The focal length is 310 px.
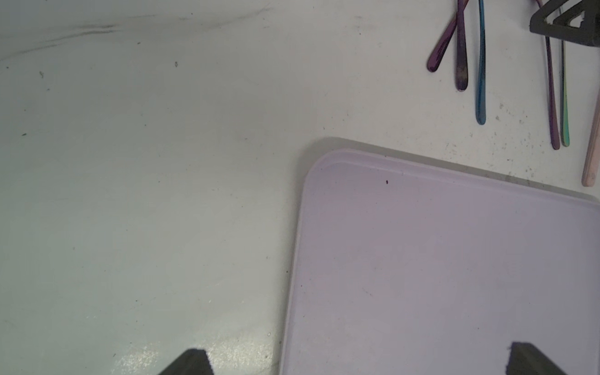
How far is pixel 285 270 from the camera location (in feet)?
0.78

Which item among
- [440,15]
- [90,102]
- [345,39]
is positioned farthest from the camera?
[440,15]

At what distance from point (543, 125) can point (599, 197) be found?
126 millimetres

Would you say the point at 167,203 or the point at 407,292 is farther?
the point at 407,292

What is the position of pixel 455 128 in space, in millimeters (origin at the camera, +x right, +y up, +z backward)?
(151, 53, -278)

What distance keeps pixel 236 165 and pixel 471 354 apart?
27.4 cm

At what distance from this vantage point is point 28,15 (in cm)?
20.3

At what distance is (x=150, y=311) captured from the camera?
217mm

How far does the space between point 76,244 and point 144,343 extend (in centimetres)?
7.3

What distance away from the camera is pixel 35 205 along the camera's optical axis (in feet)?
0.67

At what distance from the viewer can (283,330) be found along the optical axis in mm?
238

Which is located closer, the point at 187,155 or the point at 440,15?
the point at 187,155

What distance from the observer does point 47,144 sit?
20.5 centimetres

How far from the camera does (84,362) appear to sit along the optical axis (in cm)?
20.9

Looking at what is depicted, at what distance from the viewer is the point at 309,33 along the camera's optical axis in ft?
0.80

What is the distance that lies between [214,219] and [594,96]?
450mm

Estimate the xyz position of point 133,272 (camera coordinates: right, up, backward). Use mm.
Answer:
(-106, -52, -215)

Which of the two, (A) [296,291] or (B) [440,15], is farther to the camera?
(B) [440,15]

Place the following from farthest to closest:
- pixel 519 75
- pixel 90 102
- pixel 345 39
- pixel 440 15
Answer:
pixel 519 75 > pixel 440 15 > pixel 345 39 > pixel 90 102

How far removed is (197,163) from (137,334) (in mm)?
110

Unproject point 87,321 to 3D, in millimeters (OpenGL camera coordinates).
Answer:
(-129, -77, -210)

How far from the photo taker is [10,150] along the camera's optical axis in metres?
0.20

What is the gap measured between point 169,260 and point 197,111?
0.10 meters
